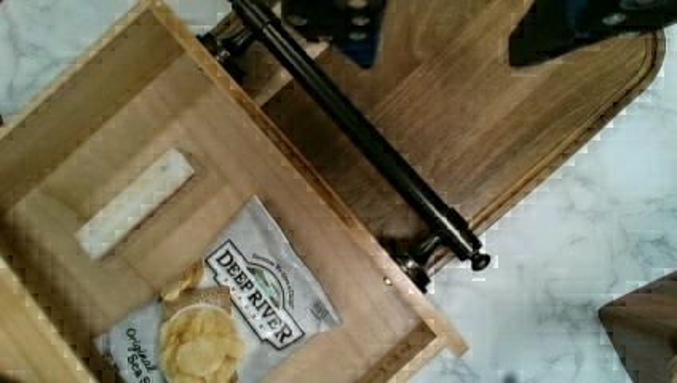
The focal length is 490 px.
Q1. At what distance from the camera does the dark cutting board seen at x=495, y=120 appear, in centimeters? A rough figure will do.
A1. roughly 44 centimeters

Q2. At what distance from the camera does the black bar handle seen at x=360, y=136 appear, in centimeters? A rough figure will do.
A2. roughly 38 centimeters

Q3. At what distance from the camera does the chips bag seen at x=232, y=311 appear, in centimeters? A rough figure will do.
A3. roughly 40 centimeters

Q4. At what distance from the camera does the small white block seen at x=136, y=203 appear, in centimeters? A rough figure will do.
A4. roughly 42 centimeters

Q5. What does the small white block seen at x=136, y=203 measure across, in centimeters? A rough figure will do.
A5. roughly 3 centimeters

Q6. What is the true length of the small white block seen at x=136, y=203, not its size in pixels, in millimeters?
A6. roughly 113 millimeters

